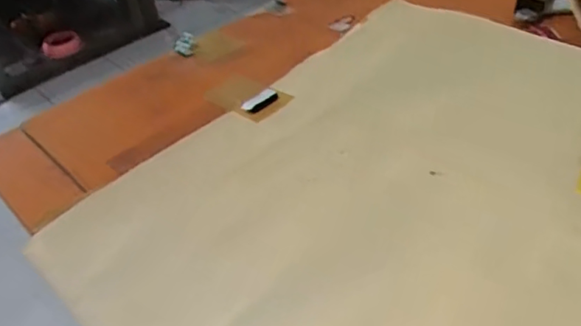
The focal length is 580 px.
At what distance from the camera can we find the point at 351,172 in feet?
1.484

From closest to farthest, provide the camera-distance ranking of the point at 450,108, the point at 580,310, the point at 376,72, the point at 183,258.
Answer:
1. the point at 580,310
2. the point at 183,258
3. the point at 450,108
4. the point at 376,72

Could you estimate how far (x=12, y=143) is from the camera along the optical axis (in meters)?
0.606

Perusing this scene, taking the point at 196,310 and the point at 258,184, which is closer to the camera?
the point at 196,310

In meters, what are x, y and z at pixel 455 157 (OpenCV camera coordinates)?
(0.129, -0.004, 0.447)

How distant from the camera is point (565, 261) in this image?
1.178 feet

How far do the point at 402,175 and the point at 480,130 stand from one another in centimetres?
8.0

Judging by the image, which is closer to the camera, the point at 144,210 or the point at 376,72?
the point at 144,210

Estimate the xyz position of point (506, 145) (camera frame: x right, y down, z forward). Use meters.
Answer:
(0.168, -0.014, 0.445)

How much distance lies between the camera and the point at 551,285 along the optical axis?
346 mm

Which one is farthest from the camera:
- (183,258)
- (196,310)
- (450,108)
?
(450,108)

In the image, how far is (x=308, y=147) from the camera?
0.483m

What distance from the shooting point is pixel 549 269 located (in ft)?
1.168

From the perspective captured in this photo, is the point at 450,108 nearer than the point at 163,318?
No

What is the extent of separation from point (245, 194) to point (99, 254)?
0.115m

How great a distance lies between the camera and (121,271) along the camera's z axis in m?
0.418

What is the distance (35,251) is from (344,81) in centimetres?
29.9

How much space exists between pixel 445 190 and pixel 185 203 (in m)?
0.195

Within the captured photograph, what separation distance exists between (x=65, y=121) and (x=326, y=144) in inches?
9.90

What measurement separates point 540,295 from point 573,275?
0.087ft

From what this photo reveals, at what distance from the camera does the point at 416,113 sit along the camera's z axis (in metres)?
0.491

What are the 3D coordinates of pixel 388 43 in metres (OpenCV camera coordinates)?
(0.100, -0.122, 0.588)

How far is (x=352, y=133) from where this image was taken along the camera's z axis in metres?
0.488
